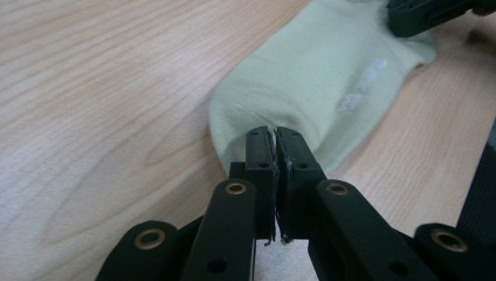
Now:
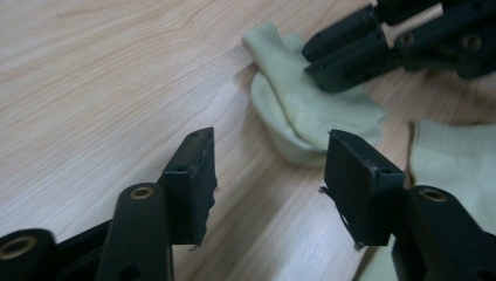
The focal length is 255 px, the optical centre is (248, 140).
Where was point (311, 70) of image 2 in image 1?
moved
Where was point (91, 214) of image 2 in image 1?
out of view
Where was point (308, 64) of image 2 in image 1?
moved
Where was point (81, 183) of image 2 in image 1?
out of view
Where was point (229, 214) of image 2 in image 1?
out of view
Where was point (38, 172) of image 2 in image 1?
out of view
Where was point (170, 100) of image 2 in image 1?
out of view
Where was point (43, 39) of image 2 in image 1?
out of view
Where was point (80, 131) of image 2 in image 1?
out of view
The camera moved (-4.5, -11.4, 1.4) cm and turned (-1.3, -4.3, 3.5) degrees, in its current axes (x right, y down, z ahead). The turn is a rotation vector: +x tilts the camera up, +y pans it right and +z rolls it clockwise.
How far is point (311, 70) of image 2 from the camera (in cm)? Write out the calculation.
Same point in image 1: it moved, so can't triangulate
Depth ≈ 13.9 cm
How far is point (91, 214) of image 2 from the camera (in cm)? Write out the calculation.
Same point in image 1: out of view, so can't triangulate
Depth ≈ 11.0 cm
